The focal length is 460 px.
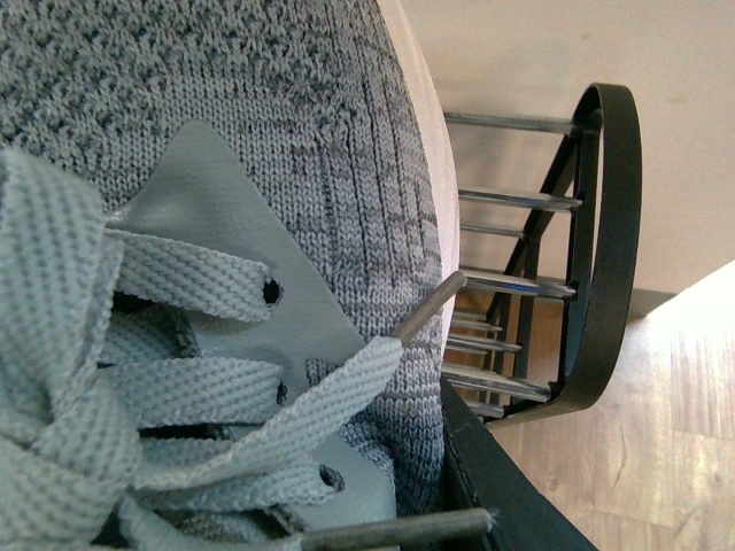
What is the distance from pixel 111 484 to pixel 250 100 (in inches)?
2.72

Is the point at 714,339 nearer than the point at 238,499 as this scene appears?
No

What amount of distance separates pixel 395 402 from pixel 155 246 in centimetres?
4.4

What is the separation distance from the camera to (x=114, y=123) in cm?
8.6

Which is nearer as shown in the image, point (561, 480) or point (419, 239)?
point (419, 239)

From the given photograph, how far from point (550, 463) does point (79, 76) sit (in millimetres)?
691

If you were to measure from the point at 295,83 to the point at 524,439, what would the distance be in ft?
2.163

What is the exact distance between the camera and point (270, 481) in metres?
0.065

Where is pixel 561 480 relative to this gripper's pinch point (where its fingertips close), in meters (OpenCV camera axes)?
(0.257, 0.252, 0.522)

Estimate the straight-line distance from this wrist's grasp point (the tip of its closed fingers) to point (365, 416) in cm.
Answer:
2.9

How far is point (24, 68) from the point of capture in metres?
0.087

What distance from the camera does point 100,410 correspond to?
63 mm

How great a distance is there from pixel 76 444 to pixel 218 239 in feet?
0.119

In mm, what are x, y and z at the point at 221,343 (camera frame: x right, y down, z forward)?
(-24, 10, 74)

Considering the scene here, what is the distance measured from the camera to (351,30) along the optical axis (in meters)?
0.093

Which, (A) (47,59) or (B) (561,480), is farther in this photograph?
(B) (561,480)

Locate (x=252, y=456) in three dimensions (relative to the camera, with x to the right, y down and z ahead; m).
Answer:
(-0.016, 0.024, 0.063)

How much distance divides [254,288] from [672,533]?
0.738 meters

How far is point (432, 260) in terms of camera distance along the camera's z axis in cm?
8.4

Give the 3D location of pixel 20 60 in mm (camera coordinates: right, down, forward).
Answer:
(-67, -43, 88)

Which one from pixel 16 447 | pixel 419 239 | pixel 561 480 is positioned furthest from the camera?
pixel 561 480

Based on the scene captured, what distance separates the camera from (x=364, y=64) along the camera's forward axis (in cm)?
9.1

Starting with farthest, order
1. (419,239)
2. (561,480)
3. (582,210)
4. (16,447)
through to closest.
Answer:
(561,480), (582,210), (419,239), (16,447)

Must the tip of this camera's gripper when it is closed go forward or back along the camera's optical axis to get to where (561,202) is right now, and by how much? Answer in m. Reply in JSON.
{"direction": "forward", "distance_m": 0.171}

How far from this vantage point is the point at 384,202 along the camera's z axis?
84mm

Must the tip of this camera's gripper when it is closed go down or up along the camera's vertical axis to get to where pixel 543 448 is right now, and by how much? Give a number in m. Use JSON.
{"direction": "down", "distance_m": 0.213}

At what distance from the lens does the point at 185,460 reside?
0.065m
